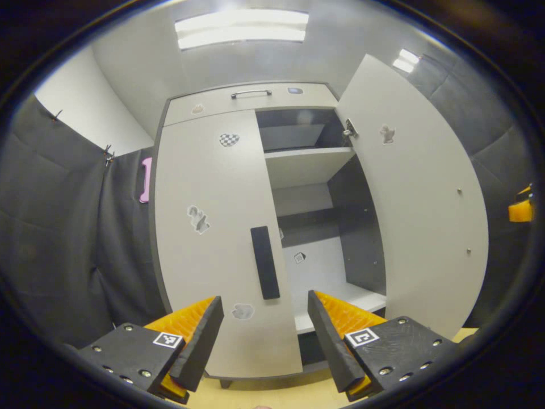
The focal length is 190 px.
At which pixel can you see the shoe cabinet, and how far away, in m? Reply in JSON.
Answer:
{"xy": [241, 227], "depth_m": 0.369}

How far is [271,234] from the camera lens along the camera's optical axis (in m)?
0.364

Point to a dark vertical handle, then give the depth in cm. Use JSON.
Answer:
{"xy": [264, 262], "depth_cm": 33.1}

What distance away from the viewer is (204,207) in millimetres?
378

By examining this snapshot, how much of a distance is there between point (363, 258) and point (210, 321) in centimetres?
50.8

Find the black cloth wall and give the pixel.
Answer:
[59, 238]

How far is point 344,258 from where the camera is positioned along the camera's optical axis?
1.981ft

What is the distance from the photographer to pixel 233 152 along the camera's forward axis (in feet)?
1.358

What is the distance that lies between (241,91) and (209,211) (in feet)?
1.455

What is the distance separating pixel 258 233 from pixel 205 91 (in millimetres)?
565

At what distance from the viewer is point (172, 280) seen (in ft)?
1.090

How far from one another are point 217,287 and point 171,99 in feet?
2.283

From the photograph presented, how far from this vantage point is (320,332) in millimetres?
91

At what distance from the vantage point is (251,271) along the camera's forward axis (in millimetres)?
346

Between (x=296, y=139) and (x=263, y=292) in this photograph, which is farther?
(x=296, y=139)

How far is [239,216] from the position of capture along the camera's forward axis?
0.375 meters

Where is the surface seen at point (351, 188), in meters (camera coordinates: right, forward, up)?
(0.235, 0.506, 0.053)

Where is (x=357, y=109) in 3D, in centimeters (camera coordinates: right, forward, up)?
(22.4, 37.6, 27.9)

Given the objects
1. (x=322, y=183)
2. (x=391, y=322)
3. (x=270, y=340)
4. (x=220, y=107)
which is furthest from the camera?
(x=322, y=183)

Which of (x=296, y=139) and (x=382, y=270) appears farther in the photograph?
(x=296, y=139)
